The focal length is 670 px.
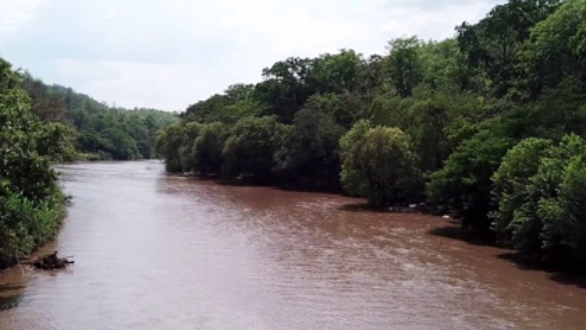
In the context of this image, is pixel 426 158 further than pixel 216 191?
No

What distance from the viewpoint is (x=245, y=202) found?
49812 mm

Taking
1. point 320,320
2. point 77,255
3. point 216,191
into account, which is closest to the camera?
point 320,320

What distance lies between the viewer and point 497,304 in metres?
20.7

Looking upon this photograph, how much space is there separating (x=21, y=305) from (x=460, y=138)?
2835 centimetres

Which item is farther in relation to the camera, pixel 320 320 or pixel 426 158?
pixel 426 158

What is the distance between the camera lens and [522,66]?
49.8 metres

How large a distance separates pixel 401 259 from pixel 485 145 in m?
8.89

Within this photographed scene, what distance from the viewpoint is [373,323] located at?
18.2 metres

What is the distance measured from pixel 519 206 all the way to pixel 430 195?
8658mm

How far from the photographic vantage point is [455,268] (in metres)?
26.0

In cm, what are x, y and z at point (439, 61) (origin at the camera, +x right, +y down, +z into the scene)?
(1557, -1102, 7274)

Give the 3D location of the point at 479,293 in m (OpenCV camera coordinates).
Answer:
(5.98, 4.12, 22.04)

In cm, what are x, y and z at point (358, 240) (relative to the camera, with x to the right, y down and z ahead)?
(310, 357, 3222)

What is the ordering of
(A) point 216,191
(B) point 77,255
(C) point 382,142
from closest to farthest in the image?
1. (B) point 77,255
2. (C) point 382,142
3. (A) point 216,191

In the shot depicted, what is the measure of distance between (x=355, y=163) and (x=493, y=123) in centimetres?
1161

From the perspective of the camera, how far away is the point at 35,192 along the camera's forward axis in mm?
19147

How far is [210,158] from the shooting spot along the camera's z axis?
254 feet

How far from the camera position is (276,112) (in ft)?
259

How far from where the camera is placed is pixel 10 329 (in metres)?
16.2

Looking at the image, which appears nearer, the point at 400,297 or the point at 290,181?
the point at 400,297

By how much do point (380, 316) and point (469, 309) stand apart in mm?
2867

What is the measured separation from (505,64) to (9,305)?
49.6 metres
